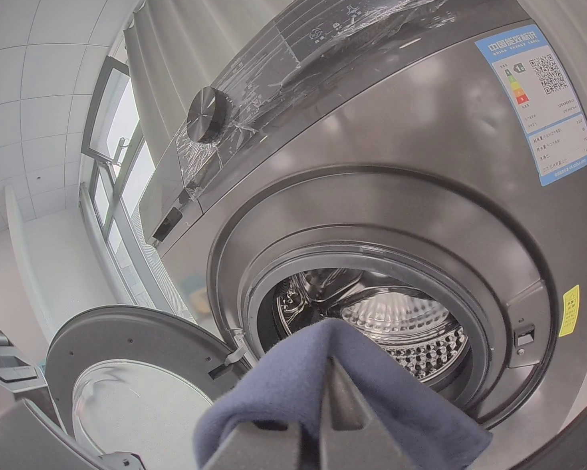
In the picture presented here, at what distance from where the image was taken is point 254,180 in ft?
0.649

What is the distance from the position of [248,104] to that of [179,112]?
3.426 feet

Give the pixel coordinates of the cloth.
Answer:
[367, 381]

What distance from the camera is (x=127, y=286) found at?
9.136 feet

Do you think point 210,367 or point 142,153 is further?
point 142,153

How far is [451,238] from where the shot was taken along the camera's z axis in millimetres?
137

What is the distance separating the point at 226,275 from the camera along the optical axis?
0.287 m

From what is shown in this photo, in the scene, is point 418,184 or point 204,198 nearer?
point 418,184

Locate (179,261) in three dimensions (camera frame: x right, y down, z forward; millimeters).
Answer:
(-193, 45, 327)

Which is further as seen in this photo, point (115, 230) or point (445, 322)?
point (115, 230)

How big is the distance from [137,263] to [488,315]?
3095mm

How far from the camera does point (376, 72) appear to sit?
117mm

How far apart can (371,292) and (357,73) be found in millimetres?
482

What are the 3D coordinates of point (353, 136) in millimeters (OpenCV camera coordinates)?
(44, -74, 142)

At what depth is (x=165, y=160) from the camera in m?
0.270

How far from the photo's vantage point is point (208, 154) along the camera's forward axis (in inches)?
8.14

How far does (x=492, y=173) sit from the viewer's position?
102 mm

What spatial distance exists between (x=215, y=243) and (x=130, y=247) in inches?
112.25
